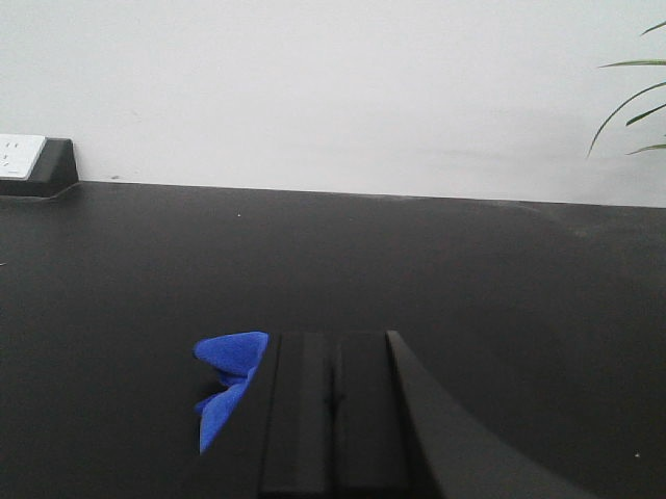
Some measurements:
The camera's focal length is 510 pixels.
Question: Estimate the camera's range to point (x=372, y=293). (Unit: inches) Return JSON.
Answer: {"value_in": 20.9}

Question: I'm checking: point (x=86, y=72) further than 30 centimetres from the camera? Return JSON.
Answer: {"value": true}

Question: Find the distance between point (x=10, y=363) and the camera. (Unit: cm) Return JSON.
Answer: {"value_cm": 40.0}

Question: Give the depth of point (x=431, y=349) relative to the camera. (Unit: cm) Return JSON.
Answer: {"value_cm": 44.5}

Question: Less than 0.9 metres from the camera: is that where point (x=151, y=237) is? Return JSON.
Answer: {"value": true}

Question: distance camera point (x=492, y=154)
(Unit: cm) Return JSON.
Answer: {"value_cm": 82.4}

